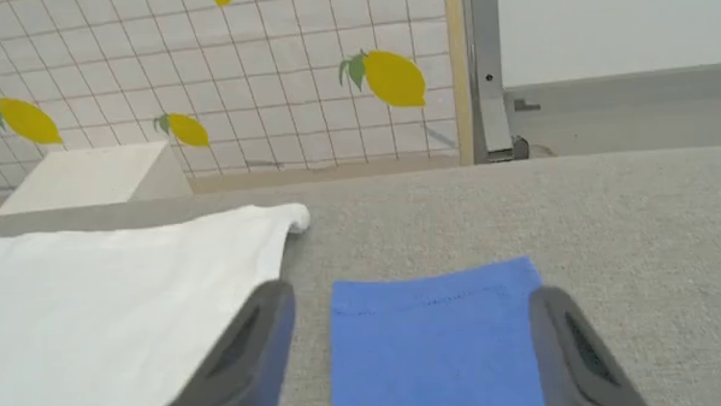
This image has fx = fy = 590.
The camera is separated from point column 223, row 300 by 31.0 cm.
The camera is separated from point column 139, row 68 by 90.5 cm.
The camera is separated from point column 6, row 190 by 109.9 cm.
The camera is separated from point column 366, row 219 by 35.6 cm.
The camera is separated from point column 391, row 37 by 82.5 cm.
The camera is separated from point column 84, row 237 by 38.9 cm.
